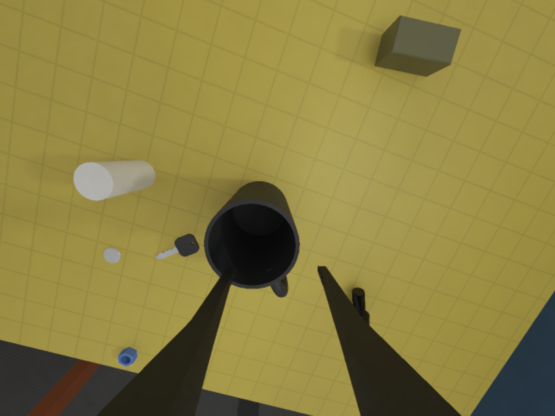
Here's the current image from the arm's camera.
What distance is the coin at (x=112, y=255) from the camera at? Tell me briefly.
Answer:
28.0 centimetres from the camera.
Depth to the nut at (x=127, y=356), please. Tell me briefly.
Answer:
Depth: 31.6 centimetres.
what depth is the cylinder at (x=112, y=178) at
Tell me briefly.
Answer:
Estimated at 19.1 centimetres.
